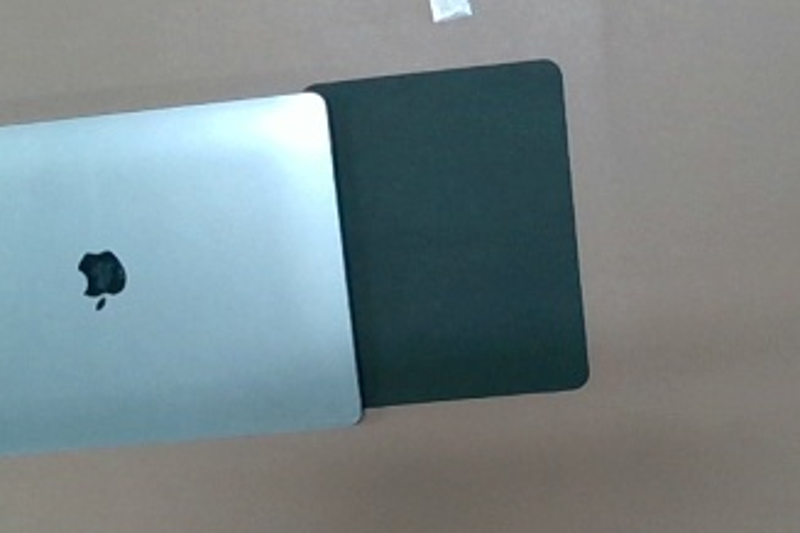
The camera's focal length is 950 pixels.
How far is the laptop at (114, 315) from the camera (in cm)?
59.9
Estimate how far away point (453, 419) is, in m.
0.603
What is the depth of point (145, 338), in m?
0.594
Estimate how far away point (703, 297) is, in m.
0.588
